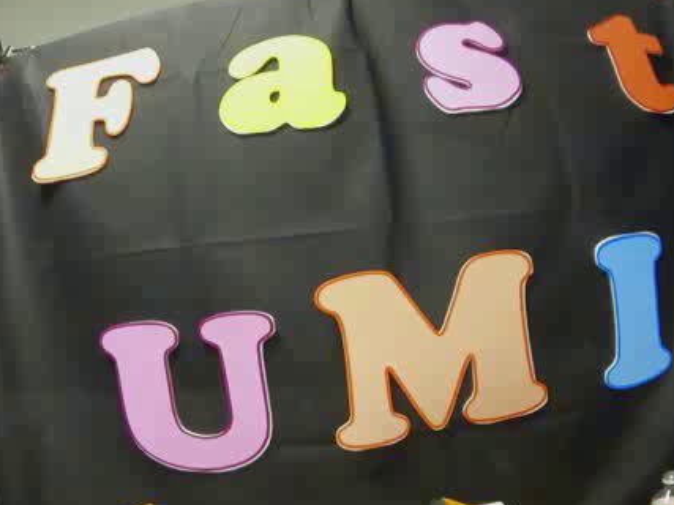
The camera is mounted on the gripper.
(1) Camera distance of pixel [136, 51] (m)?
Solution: 0.914 m
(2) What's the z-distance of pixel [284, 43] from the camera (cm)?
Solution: 92.6 cm
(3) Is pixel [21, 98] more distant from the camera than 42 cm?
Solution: Yep
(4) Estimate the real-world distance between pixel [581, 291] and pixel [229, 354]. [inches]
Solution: 23.8 in
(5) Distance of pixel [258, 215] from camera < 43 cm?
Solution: Nope
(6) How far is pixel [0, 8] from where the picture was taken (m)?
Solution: 1.758 m
